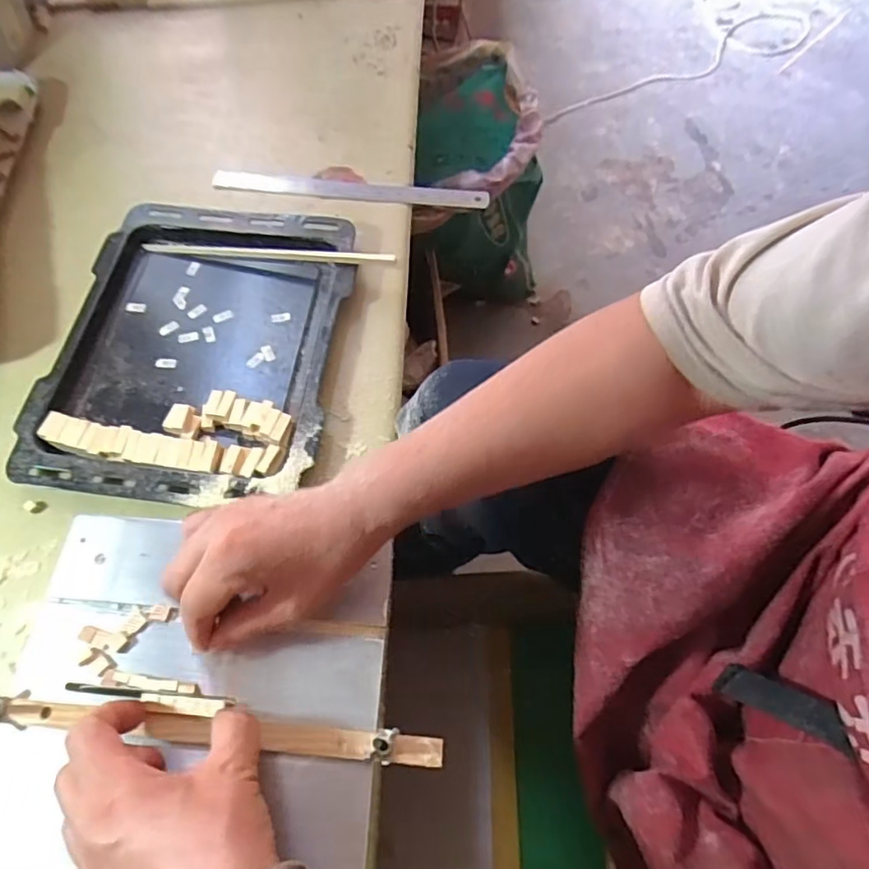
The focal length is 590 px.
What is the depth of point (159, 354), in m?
0.58
